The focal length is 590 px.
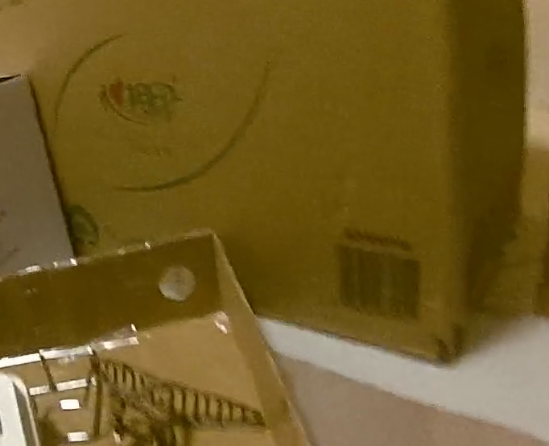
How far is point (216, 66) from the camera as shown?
34.4cm

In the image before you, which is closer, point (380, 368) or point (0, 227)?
point (380, 368)

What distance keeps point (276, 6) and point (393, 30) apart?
0.064 m

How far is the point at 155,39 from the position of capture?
14.03 inches

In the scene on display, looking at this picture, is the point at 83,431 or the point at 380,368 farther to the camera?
the point at 380,368

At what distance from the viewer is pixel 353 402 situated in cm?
33.1

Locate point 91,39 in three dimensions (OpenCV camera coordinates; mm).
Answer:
(-117, -128, 383)

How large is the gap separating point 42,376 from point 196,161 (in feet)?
0.569

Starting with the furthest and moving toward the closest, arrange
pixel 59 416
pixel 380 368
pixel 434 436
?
pixel 380 368, pixel 59 416, pixel 434 436

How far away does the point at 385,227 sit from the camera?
33.5 centimetres

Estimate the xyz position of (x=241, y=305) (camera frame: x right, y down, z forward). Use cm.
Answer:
(-1.8, 4.5, 32.7)

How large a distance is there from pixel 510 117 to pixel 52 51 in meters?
0.335

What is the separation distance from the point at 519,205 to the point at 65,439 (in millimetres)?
413

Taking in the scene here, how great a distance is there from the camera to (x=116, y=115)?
0.403 meters

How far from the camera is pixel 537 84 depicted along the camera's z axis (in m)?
0.828

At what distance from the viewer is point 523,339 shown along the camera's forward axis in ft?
1.208

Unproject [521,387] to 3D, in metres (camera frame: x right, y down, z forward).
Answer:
(0.150, 0.090, 0.330)

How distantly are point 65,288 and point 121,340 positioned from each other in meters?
0.053

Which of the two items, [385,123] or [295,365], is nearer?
[385,123]

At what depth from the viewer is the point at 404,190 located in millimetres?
319

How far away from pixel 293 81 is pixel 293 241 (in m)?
0.101

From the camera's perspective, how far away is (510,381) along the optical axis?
33.4 cm

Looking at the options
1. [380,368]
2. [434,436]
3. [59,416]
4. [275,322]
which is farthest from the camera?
[275,322]
